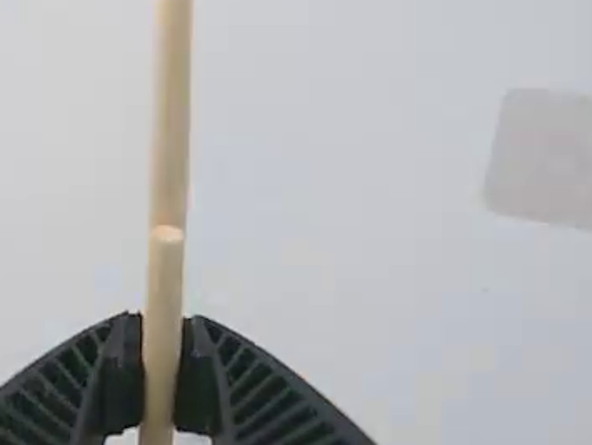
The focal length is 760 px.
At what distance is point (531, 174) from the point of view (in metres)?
0.34

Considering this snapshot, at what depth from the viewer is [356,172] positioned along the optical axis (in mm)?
354

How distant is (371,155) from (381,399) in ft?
0.39

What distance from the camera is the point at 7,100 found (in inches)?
14.81

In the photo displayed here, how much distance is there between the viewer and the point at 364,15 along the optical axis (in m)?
0.34

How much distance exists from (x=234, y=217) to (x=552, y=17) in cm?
16.4

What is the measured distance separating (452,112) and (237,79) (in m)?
0.10

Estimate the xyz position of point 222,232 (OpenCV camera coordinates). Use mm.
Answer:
(-36, 5, 372)

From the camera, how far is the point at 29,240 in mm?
394

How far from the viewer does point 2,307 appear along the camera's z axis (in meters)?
0.41

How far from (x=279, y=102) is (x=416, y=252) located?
9.3 cm

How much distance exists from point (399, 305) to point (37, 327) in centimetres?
19.5

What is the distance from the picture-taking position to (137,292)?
390 millimetres

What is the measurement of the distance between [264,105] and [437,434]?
0.578 feet

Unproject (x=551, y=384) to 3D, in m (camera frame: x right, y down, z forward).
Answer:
(0.112, 0.071, 0.362)

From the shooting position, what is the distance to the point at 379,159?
351mm

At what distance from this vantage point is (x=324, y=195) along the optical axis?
14.13 inches

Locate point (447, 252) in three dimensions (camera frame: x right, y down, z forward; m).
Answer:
(0.067, 0.013, 0.356)
